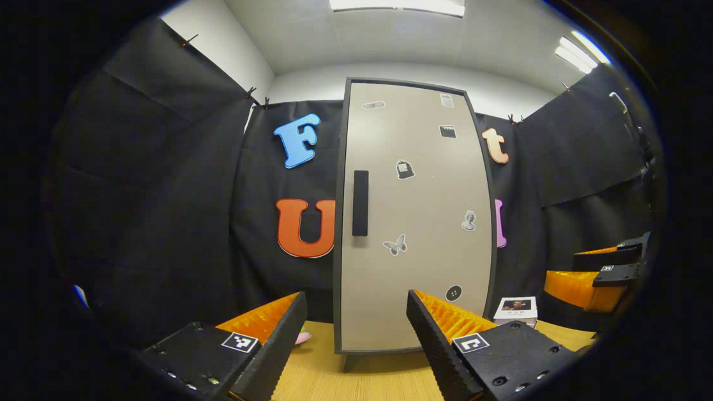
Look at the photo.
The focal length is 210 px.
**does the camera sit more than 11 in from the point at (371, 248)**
Yes.

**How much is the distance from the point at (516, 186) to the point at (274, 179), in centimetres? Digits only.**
133.5

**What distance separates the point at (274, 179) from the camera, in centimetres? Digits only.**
94.1

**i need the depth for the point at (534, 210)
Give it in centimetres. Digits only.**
85.0

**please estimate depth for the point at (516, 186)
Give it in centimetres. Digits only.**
92.1

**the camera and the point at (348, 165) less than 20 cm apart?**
No.

